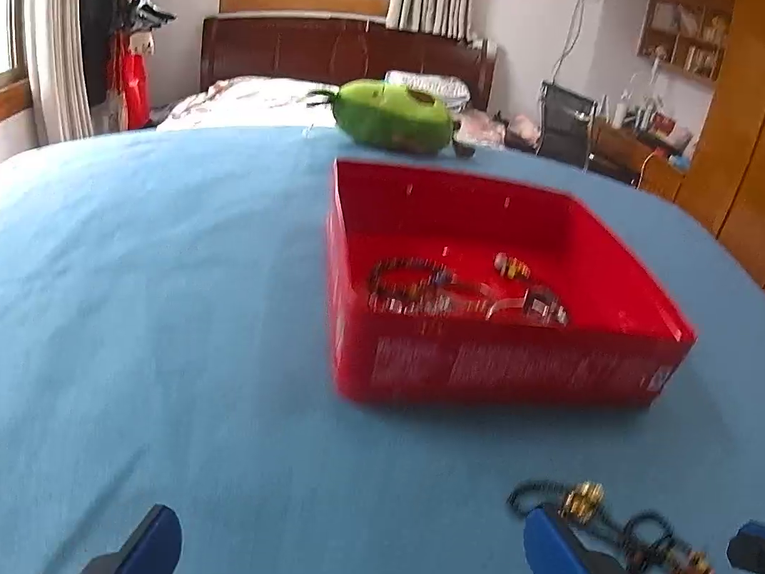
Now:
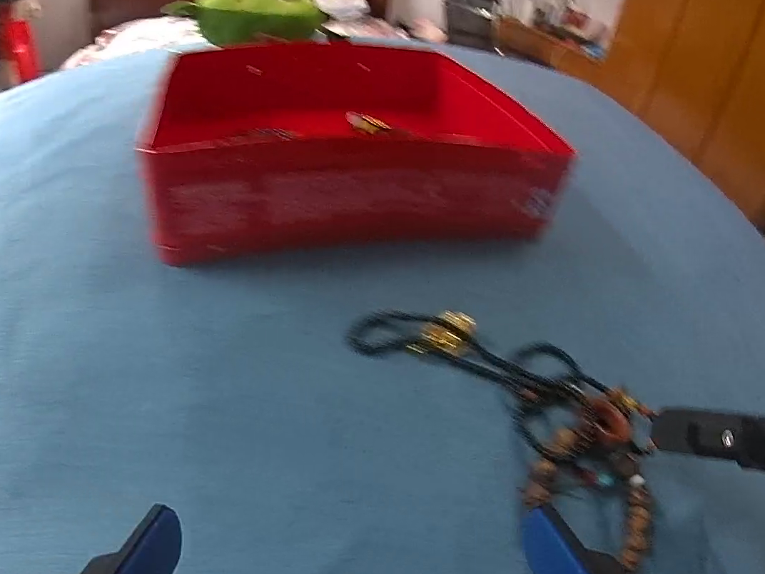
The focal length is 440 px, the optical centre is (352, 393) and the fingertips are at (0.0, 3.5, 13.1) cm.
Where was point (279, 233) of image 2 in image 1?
[449, 391]
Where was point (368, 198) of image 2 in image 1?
[530, 371]
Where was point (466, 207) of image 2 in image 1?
[603, 382]
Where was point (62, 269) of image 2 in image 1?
[229, 377]
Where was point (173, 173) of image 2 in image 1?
[379, 331]
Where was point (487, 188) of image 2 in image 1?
[625, 367]
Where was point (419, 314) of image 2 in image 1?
[563, 485]
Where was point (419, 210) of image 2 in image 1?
[567, 382]
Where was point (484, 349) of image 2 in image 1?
[607, 517]
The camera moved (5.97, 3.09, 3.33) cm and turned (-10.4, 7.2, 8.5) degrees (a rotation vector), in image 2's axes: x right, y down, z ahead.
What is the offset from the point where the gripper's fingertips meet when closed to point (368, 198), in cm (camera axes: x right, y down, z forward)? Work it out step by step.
In image 1: (530, 371)
Lens distortion: too large to triangulate
Depth by eye ~ 21.1 cm
Right of the camera ~ 0.8 cm
Down from the camera ~ -10.0 cm
Offset = (right, down, depth) - fingertips = (0.8, -10.0, 21.1) - (0.0, 3.5, 13.1) = (0.8, -13.5, 8.0) cm
Would the fingertips close on that exact spot? no
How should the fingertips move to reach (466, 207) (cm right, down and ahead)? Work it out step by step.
In image 1: (603, 382)
Lens distortion: too large to triangulate
Depth by eye ~ 23.1 cm
Right of the camera ~ 6.6 cm
Down from the camera ~ -10.7 cm
Offset = (right, down, depth) - fingertips = (6.6, -10.7, 23.1) - (0.0, 3.5, 13.1) = (6.6, -14.2, 10.0) cm
Would the fingertips close on that exact spot? no
